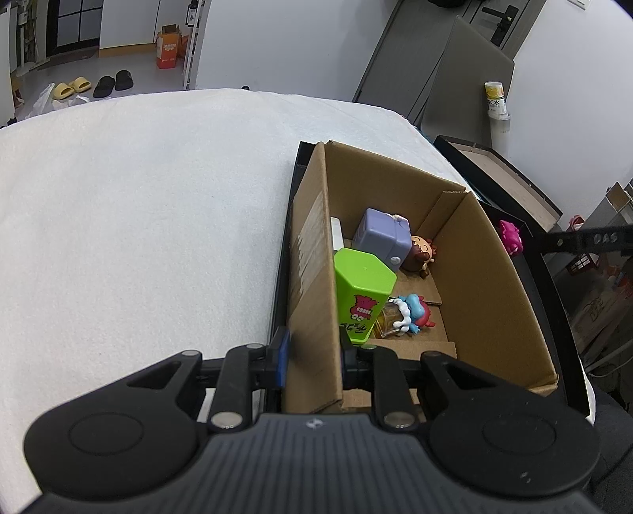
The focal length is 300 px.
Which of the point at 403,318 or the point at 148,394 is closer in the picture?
the point at 148,394

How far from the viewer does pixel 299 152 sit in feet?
1.148

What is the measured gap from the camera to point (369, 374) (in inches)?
3.78

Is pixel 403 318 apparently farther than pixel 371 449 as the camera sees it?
Yes

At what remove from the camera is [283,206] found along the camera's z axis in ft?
1.007

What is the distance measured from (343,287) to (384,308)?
0.059m

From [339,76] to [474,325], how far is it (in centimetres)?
160.5

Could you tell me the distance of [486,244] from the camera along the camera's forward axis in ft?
0.727

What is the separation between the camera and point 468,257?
240mm

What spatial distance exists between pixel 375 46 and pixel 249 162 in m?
1.485

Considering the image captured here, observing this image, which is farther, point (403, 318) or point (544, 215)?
point (544, 215)

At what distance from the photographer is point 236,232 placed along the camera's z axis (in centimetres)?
26.8

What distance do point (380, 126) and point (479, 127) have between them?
0.521 meters

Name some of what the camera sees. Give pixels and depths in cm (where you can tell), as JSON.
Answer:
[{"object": "purple cube toy", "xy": [382, 237], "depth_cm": 24.0}, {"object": "cardboard box", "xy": [313, 277], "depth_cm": 14.7}, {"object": "white bed", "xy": [139, 218], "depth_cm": 24.4}, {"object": "green hexagonal container", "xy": [362, 291], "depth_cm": 18.1}, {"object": "white block", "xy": [336, 233]}, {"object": "brown-haired figurine", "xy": [419, 255], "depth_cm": 26.5}]

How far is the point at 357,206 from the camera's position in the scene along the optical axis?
266mm

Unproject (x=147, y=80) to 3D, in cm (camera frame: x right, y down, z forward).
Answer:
(-99.8, -110.9, 131.3)

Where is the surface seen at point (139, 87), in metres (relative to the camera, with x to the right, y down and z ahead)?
(-0.988, -1.004, 1.240)

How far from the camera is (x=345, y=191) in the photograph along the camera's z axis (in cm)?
25.4
